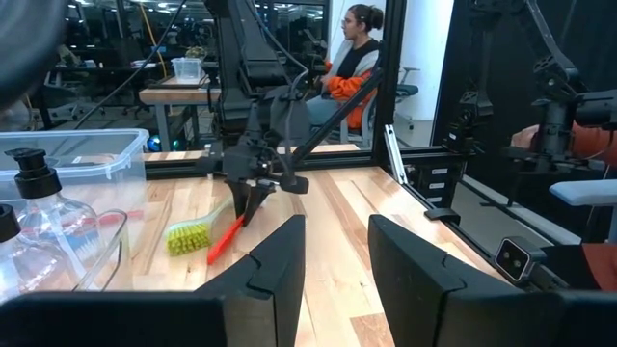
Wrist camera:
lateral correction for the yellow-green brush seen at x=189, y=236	Left 18.9 cm
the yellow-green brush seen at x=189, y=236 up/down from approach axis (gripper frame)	Down 18.4 cm
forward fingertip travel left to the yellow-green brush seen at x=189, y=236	30.3 cm
